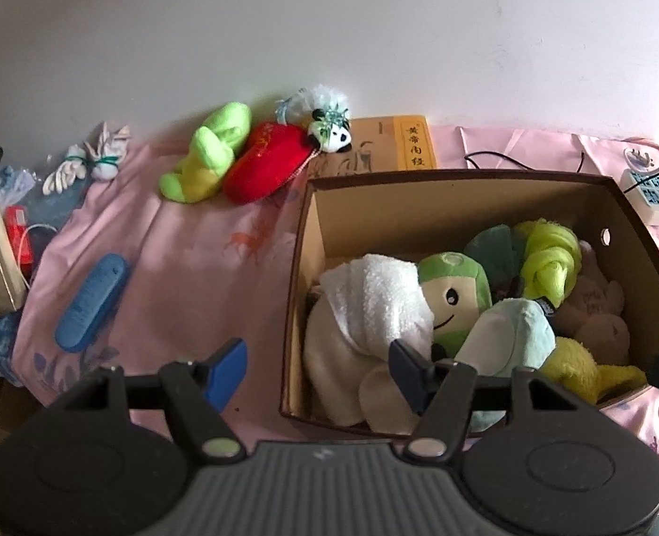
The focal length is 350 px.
Is the spot at pixel (584, 143) set back farther from the camera than the spot at pixel (252, 277)? Write 1 for yes and 0 for no. -> 1
In the actual world, the spot at pixel (276, 65) is how far from the spot at pixel (321, 113)? No need to be exact. -> 0.12 m
I'm trying to figure out if the spot at pixel (120, 175) or the spot at pixel (315, 411) is closer to the camera. Which? -> The spot at pixel (315, 411)
Please verify whether the lens is less than 0.3 m from the spot at pixel (432, 157). Write 1 for yes and 0 for no. -> 0
how far away is the spot at pixel (276, 65) from the camera in this shot
No need to be exact. -> 0.48 m
Quick check: how far is the spot at pixel (584, 143) from the spot at pixel (120, 175)? No need to be exact. -> 0.85 m
So how far away from us is the spot at pixel (321, 113) in this picture? No need to be exact. -> 0.46 m
